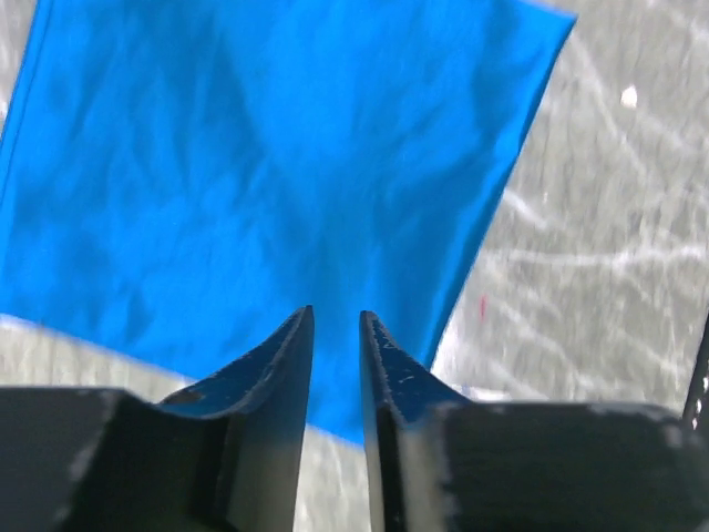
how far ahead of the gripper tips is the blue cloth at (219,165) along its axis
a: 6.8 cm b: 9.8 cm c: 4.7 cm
b: 9.8 cm
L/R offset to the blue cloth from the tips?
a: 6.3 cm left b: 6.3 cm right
a: 6.3 cm left
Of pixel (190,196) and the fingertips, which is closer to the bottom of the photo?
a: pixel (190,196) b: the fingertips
b: the fingertips
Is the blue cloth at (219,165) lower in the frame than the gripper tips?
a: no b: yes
a: no
